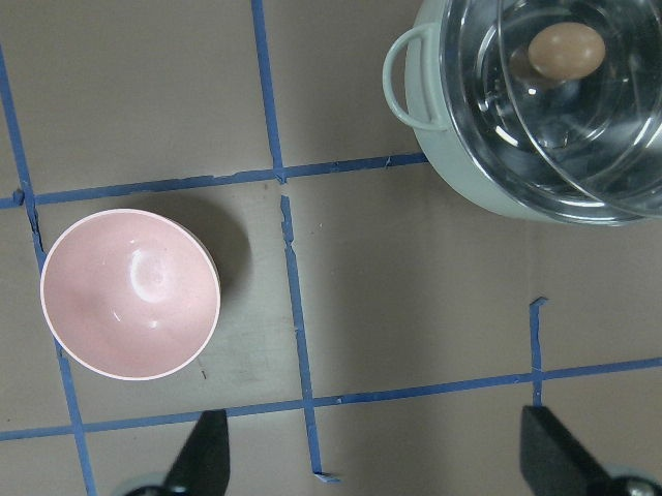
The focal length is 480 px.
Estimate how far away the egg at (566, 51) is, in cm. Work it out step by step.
Physical size: about 4.2 cm
Endpoints: (564, 22), (568, 78)
Size in pixels = sqrt((568 - 564)^2 + (78 - 22)^2) = 56 px
Distance = focal length * physical size / size in pixels = 480 * 4.2 / 56 = 36.0 cm
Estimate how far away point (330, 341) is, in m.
0.48
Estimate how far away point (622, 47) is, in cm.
40.0
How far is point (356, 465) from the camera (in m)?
0.51
